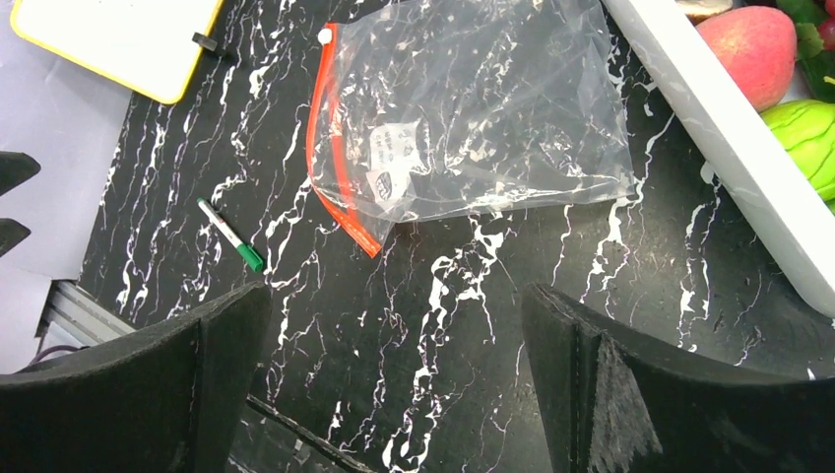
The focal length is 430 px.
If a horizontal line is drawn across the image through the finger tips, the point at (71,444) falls below it.
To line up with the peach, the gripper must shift right.
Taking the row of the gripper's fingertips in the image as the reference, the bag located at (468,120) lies above it.
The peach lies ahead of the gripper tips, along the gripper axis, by 16.9cm.
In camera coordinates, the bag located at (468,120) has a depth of 40.4cm.
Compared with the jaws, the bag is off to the right.
